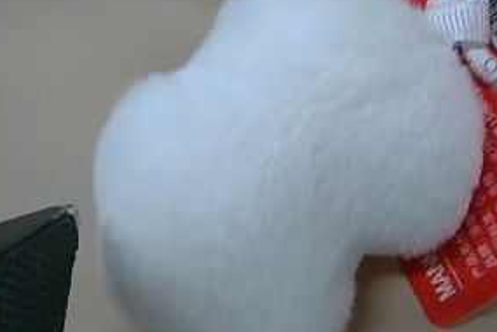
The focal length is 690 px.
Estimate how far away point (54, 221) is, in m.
0.09
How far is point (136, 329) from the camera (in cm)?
12.1
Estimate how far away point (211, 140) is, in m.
0.11
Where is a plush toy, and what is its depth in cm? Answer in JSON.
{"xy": [313, 142], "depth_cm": 10.5}
